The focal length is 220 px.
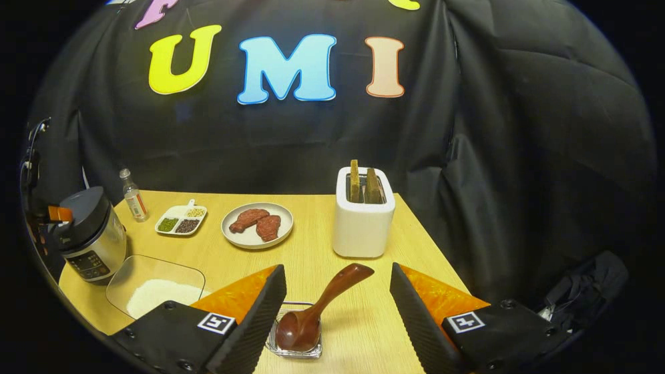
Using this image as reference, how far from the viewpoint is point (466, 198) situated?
731mm

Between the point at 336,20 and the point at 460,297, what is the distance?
90.8 cm

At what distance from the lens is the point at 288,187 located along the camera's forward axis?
0.815 meters

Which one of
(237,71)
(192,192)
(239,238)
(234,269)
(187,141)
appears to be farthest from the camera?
(192,192)

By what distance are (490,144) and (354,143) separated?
533 millimetres

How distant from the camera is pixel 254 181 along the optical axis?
784 millimetres

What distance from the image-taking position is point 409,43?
25.37 inches

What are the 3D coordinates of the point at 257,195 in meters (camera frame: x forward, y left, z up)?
(0.725, 0.264, -0.035)

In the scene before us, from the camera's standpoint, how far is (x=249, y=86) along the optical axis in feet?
2.060

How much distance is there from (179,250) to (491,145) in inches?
42.30

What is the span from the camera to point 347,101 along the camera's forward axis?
0.716 meters

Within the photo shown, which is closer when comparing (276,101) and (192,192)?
(276,101)

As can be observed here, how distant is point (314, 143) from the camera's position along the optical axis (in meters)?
0.762

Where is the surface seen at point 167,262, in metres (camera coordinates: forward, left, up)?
(0.380, 0.411, -0.215)

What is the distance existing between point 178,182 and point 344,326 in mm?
839

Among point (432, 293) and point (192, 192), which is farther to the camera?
point (192, 192)

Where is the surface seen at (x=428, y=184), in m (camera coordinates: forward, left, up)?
(0.860, -0.415, 0.009)

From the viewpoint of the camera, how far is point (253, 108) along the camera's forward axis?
66.7cm

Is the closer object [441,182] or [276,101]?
[276,101]

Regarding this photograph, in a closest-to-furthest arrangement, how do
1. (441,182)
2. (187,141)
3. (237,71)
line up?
(237,71)
(187,141)
(441,182)

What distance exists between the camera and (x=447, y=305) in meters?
0.082

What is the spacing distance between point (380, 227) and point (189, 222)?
53.7cm

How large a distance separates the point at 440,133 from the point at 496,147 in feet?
0.840
